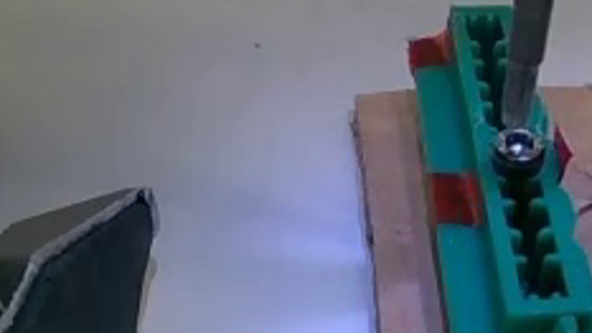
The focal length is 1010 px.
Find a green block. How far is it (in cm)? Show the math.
Location: (527, 316)
Edge pixels: (435, 242), (570, 203)
Size in pixels = √((570 − 435)² + (242 − 203)²) = 141 px
Physical size ≈ 1.3 cm
Distance = focal length × physical size ÷ size in pixels = 1010 × 1.3 ÷ 141 = 9.3 cm
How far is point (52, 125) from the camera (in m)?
0.118
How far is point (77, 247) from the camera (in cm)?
8.4
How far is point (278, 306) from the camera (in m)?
0.103
